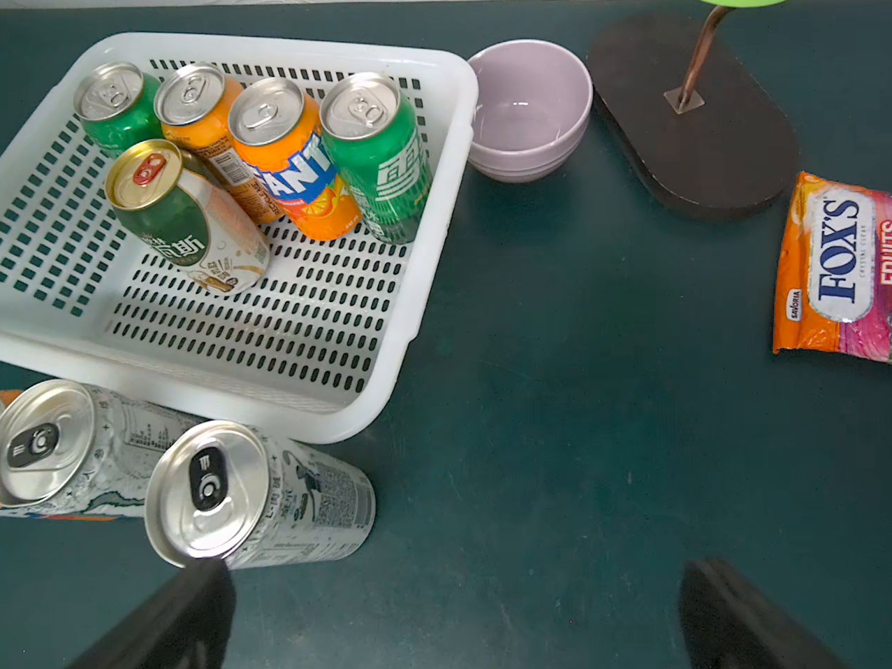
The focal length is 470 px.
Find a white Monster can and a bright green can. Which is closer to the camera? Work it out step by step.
White Monster can: at (253, 498), depth: about 19.2 cm
Bright green can: at (369, 126), depth: about 30.5 cm
Comparison: 19.2 < 30.5
Closer: white Monster can
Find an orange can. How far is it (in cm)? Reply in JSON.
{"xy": [276, 114], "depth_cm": 32.0}
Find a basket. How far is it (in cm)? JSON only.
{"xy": [43, 289], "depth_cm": 37.3}
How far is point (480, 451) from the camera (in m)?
0.33
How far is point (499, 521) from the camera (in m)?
0.31
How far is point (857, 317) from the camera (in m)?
0.31
